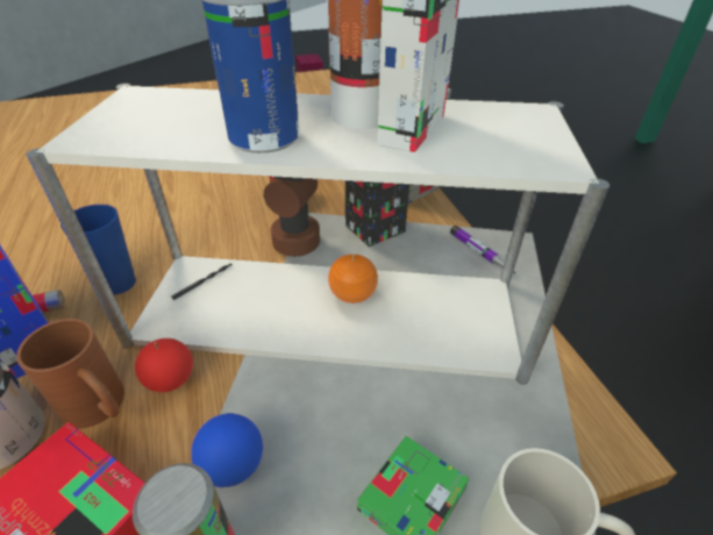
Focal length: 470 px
Judging by eye, pixel (229,77) is 373 mm from the camera.
Pixel (9,463) has a depth from the camera of 462 mm.
Of the cup at (107,244) and the ball at (228,449), the camera is farther from the cup.
The scene depth at pixel (562,430) is 500 mm.
The scene depth at the box at (412,496) is 423 mm.
The range from the camera to pixel (706,404) is 1392 mm.
In this image, the depth of pixel (425,245) is roughly 743 mm.
For pixel (234,108) versus pixel (215,100), the deeper object is pixel (215,100).
